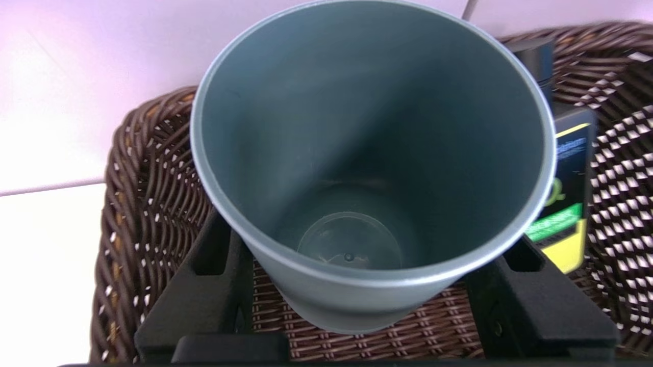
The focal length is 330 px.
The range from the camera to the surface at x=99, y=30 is 0.146 metres.
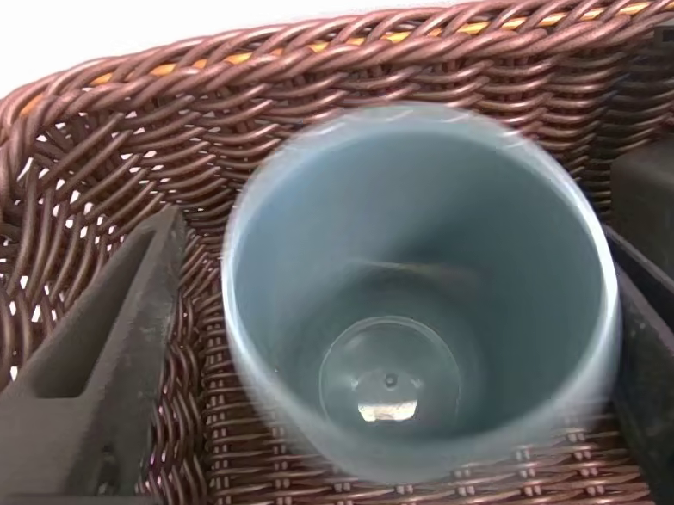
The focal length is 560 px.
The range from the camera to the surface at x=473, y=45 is 0.138 metres.
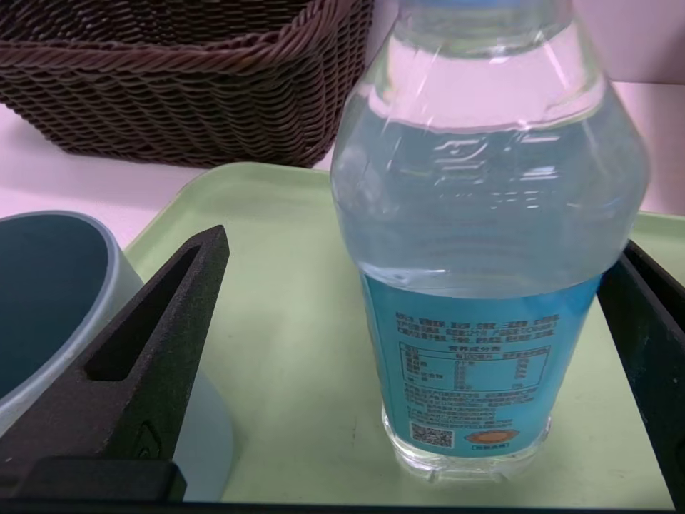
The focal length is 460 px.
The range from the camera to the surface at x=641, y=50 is 0.316 metres.
